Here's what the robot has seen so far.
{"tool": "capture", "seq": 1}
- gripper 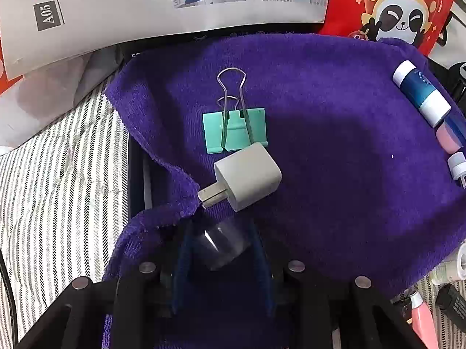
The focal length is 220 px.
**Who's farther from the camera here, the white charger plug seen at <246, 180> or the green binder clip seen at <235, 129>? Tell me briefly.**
Looks like the green binder clip.

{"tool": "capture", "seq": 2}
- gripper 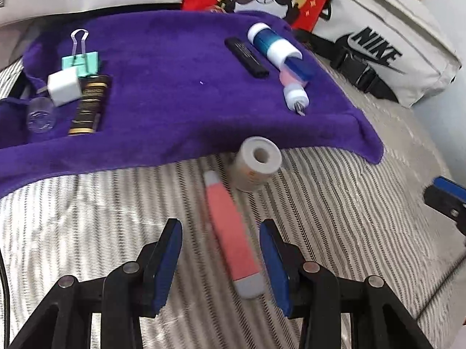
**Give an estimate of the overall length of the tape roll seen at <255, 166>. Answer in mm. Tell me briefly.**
About 41mm.

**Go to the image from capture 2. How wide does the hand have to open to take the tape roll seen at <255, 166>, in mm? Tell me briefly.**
The tape roll seen at <255, 166>: about 27mm.

